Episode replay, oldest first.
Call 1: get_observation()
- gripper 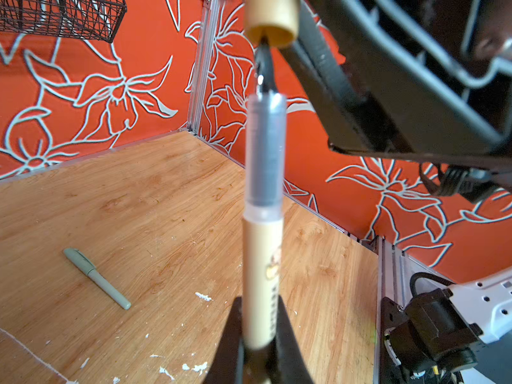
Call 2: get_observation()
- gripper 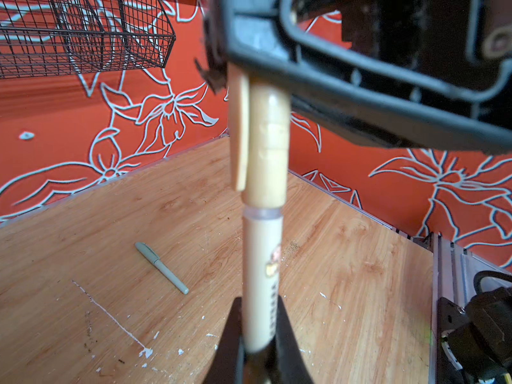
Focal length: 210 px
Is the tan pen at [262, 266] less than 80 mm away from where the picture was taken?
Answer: yes
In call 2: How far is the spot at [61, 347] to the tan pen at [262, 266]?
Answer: ~391 mm
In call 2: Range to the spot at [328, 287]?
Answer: ~426 mm
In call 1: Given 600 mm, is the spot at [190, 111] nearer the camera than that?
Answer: no
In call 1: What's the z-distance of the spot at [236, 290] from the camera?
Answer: ~392 mm
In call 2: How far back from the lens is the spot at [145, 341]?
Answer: ~313 mm
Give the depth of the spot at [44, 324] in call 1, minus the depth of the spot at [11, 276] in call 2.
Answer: -64 mm
